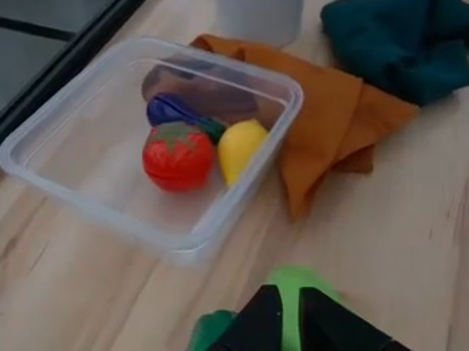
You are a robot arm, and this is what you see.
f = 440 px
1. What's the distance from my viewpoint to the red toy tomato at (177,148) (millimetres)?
Approximately 320mm.
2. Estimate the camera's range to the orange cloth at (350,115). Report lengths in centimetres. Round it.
Approximately 33cm.
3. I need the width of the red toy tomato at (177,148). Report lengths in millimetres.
Approximately 53mm.
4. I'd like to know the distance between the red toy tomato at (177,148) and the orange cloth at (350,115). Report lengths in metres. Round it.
Approximately 0.13m.
